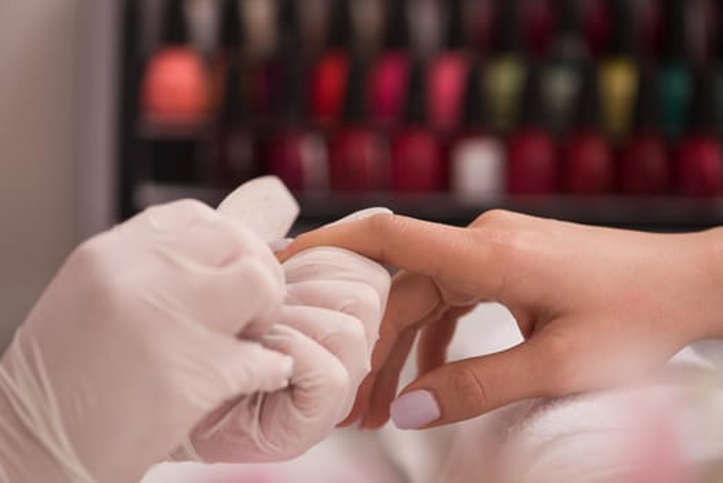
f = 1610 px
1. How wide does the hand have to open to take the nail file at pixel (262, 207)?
0.025 m
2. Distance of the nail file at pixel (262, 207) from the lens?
0.555 m
